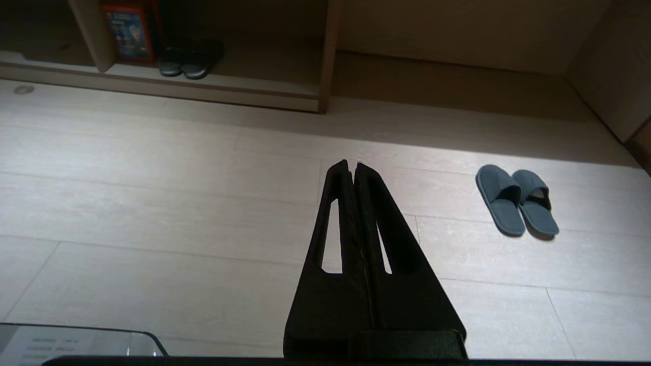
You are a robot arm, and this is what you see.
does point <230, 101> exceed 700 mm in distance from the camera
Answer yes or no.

yes

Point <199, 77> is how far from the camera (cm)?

Somewhere near 120.0 cm.

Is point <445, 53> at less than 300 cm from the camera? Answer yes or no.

yes

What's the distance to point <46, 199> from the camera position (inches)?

Roughly 34.1 in.

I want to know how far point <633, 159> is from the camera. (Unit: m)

About 1.221 m.

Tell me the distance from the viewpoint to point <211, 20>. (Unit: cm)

I'd say 149.0 cm.

